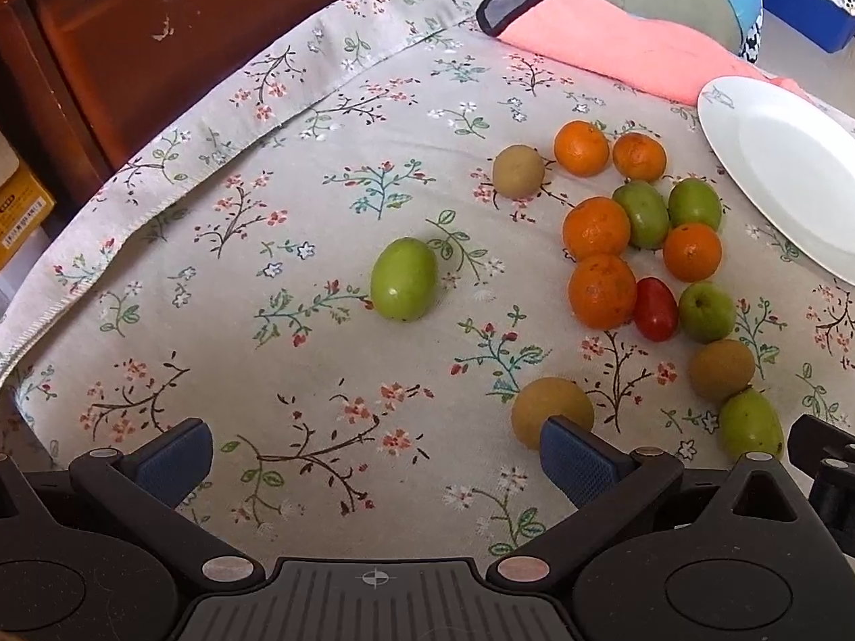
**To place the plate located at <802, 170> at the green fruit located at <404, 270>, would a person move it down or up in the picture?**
down

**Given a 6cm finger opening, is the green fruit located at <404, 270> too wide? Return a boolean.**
false

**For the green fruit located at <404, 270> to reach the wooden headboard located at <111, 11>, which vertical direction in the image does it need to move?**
up

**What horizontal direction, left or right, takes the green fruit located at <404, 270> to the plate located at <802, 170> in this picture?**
right

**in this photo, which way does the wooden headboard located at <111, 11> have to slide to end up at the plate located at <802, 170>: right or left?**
right

